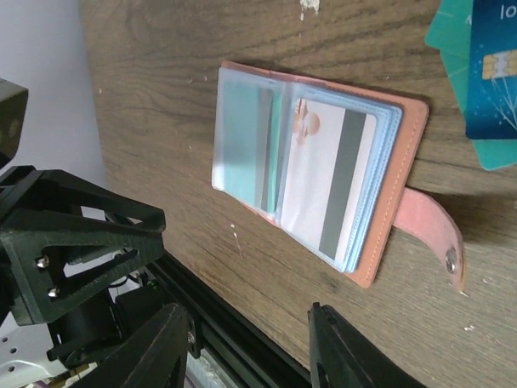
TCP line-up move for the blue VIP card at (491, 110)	right: 9.3 centimeters, up: 5.1 centimeters
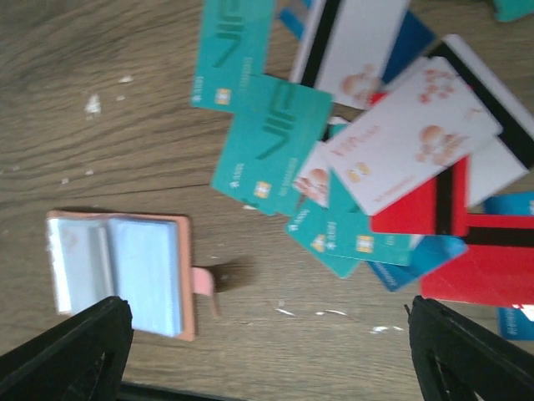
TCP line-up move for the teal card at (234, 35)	left: 2.5 centimeters, up: 8.0 centimeters
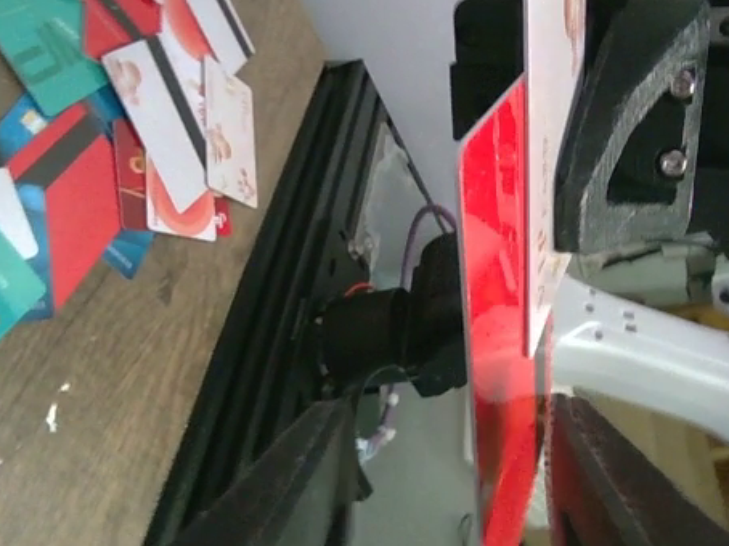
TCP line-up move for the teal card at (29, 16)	left: 17.9 centimeters, up: 3.4 centimeters
